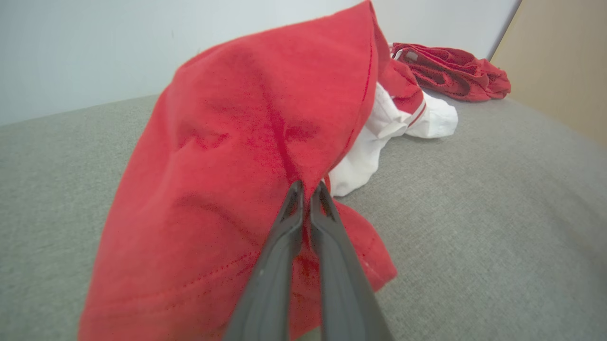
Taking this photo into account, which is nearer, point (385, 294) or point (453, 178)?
point (385, 294)

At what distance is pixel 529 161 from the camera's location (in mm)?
264

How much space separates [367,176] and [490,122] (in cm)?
27.5

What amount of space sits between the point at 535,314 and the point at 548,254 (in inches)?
2.53

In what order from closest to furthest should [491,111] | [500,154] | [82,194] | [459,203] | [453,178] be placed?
[82,194]
[459,203]
[453,178]
[500,154]
[491,111]

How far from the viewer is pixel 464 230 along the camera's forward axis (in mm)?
169

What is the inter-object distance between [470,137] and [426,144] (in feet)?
0.262

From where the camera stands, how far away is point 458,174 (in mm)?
219

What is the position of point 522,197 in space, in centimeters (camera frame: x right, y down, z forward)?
(21.0, 1.6, 21.0)

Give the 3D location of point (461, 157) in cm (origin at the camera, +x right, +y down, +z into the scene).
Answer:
(16.9, -2.5, 24.0)

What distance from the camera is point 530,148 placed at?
292 mm

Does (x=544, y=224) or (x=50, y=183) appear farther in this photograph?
(x=544, y=224)

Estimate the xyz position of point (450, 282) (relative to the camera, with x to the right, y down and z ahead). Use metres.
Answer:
(0.091, 0.063, 0.138)

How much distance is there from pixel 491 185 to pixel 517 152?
0.111 m

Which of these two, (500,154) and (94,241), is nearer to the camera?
(94,241)

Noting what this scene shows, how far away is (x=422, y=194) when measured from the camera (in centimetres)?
18.9

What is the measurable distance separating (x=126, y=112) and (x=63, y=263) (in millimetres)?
171

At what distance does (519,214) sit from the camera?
7.63 inches

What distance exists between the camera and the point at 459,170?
22.2 cm

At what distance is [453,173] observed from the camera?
21.8 cm

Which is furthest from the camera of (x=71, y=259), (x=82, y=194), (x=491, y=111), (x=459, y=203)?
(x=491, y=111)

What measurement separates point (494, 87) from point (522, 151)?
11.8cm

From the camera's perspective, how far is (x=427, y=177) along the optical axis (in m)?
0.205
